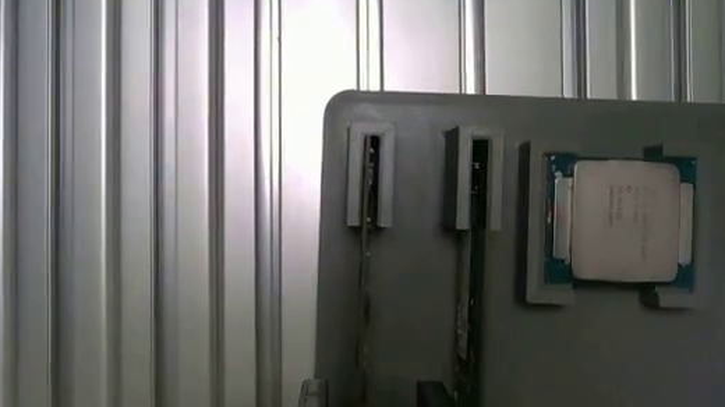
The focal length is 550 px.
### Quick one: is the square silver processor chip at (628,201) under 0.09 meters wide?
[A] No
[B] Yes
[B] Yes

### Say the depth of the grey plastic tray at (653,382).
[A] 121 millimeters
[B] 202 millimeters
[B] 202 millimeters

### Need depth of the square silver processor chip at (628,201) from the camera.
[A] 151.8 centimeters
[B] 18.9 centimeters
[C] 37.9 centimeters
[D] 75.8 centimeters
[B] 18.9 centimeters

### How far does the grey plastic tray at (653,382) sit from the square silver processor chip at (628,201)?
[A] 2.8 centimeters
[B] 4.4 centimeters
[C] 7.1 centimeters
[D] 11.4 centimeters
[C] 7.1 centimeters

